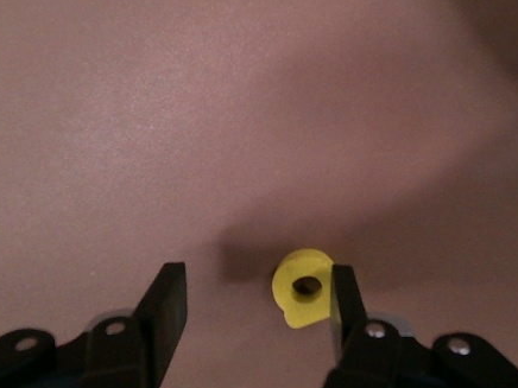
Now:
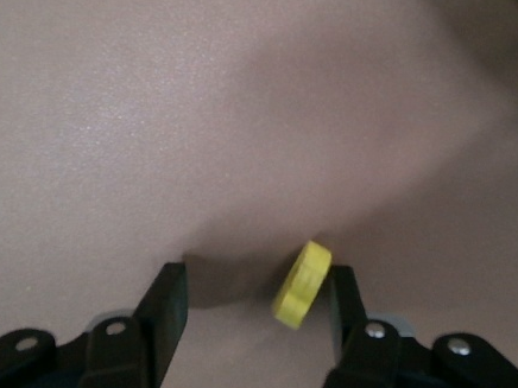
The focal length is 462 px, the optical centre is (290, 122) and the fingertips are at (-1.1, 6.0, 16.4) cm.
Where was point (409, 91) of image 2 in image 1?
[434, 93]
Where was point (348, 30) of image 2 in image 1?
[381, 34]
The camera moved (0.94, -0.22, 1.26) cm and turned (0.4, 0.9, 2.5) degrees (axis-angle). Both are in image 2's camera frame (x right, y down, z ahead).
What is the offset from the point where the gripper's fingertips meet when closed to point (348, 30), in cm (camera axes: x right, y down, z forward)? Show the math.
In image 1: (381, 34)
Lens distortion: small
Corrected for the turn = (381, 34) rotated by (-0.4, -0.9, -2.5) degrees = (370, 34)
Disparity in x = 370 - 348 = 22 px
Pixels from centre = 370 - 290 = 80 px
Depth = (focal length × move right - pixels from centre × move ahead) / disparity = (462 × 0.94 - 80 × 1.26) / 22 = (434.28 - 100.8) / 22 = 333.48 / 22 = 15.2 cm
Right of the camera = (x - centre x) × depth / focal length = (348 - 290) × 15.2 / 462 = 1.9 cm
Down from the camera = (y - centre y) × depth / focal length = (30 - 122) × 15.2 / 462 = -3.0 cm
From the fingertips = (right, down, depth) - fingertips = (1.9, -3.0, 15.2) - (-1.1, 6.0, 16.4) = (3.0, -9.0, -1.2) cm
Between the fingers? no
